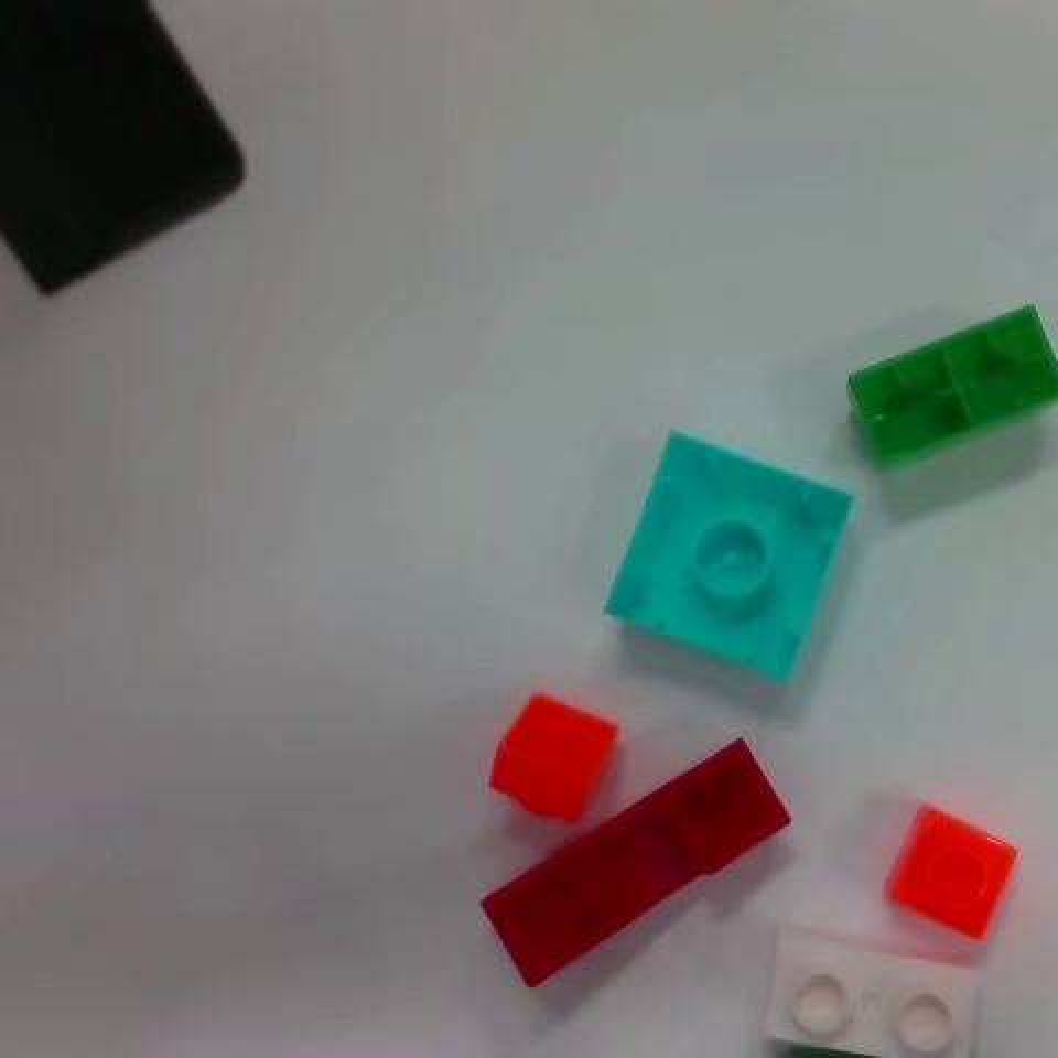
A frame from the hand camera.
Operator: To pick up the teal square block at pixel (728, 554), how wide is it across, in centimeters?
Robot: That'd be about 3.2 cm.
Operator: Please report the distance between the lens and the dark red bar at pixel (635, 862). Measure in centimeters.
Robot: Roughly 21.3 cm from the viewpoint.
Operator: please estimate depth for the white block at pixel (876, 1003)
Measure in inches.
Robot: Roughly 8.2 in.
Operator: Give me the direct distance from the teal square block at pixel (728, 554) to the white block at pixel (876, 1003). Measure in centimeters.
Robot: Close to 7.4 cm.
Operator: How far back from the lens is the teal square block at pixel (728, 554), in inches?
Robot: Close to 8.7 in.
